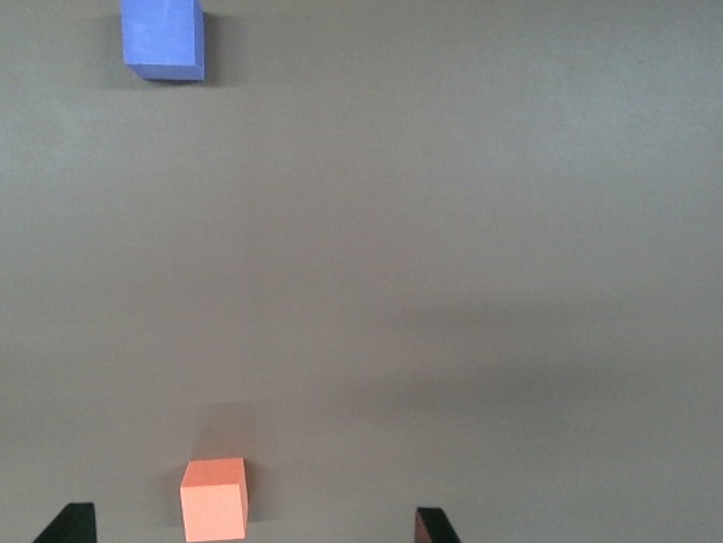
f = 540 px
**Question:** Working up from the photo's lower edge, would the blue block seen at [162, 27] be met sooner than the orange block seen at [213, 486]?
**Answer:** no

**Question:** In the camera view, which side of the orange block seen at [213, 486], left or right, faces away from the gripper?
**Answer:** left

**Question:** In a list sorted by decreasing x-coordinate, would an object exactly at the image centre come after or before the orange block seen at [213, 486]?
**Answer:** before

